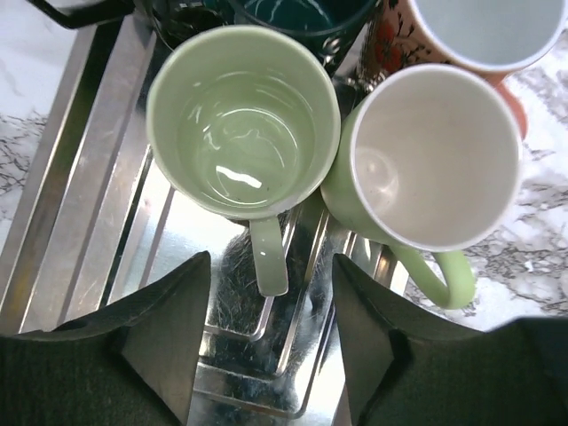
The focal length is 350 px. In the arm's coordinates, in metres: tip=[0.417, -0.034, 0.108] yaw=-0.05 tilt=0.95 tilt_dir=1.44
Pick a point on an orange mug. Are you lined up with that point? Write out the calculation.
Orange mug: pixel (490, 37)
Spot straight below the gripper: (269, 259)
Gap right in the picture ≈ 0.114 m
Gap up in the picture ≈ 0.114 m
Picture right, in the arm's axes = (cos(yaw), sin(yaw)) = (cos(-0.05), sin(-0.05)) = (0.999, -0.050)
Picture up, in the arm's axes = (-sin(yaw), cos(yaw)) = (0.050, 0.999)
Move = gap right × picture right + gap up × picture up = 0.114 × (0.999, -0.050) + 0.114 × (0.050, 0.999) = (0.120, 0.108) m
Goal = tip + move = (0.417, -0.034) + (0.120, 0.108) = (0.537, 0.074) m
Distance to move = √(0.120² + 0.108²) = 0.161 m
Lined up (within 0.02 m)? 0.161 ≥ 0.02, so no
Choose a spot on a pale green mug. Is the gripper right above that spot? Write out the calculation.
Pale green mug: pixel (422, 177)
Spot straight below the gripper: (269, 259)
Gap right in the picture ≈ 0.098 m
Gap up in the picture ≈ 0.047 m
Picture right, in the arm's axes = (cos(yaw), sin(yaw)) = (cos(-0.05), sin(-0.05)) = (0.999, -0.050)
Picture up, in the arm's axes = (-sin(yaw), cos(yaw)) = (0.050, 0.999)
Move = gap right × picture right + gap up × picture up = 0.098 × (0.999, -0.050) + 0.047 × (0.050, 0.999) = (0.100, 0.042) m
Goal = tip + move = (0.417, -0.034) + (0.100, 0.042) = (0.517, 0.008) m
Distance to move = √(0.100² + 0.042²) = 0.108 m
Lined up (within 0.02 m)? 0.108 ≥ 0.02, so no
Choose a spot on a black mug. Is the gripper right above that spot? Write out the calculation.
Black mug: pixel (172, 21)
Spot straight below the gripper: (269, 259)
Gap right in the picture ≈ -0.050 m
Gap up in the picture ≈ 0.125 m
Picture right, in the arm's axes = (cos(yaw), sin(yaw)) = (cos(-0.05), sin(-0.05)) = (0.999, -0.050)
Picture up, in the arm's axes = (-sin(yaw), cos(yaw)) = (0.050, 0.999)
Move = gap right × picture right + gap up × picture up = -0.050 × (0.999, -0.050) + 0.125 × (0.050, 0.999) = (-0.044, 0.127) m
Goal = tip + move = (0.417, -0.034) + (-0.044, 0.127) = (0.373, 0.093) m
Distance to move = √((-0.044)² + 0.127²) = 0.134 m
Lined up (within 0.02 m)? 0.134 ≥ 0.02, so no
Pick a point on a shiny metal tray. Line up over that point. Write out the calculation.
Shiny metal tray: pixel (101, 226)
Spot straight below the gripper: (269, 259)
Gap right in the picture ≈ -0.108 m
Gap up in the picture ≈ 0.019 m
Picture right, in the arm's axes = (cos(yaw), sin(yaw)) = (cos(-0.05), sin(-0.05)) = (0.999, -0.050)
Picture up, in the arm's axes = (-sin(yaw), cos(yaw)) = (0.050, 0.999)
Move = gap right × picture right + gap up × picture up = -0.108 × (0.999, -0.050) + 0.019 × (0.050, 0.999) = (-0.107, 0.024) m
Goal = tip + move = (0.417, -0.034) + (-0.107, 0.024) = (0.310, -0.010) m
Distance to move = √((-0.107)² + 0.024²) = 0.110 m
Lined up to begin with (within 0.02 m)? 0.110 ≥ 0.02, so no
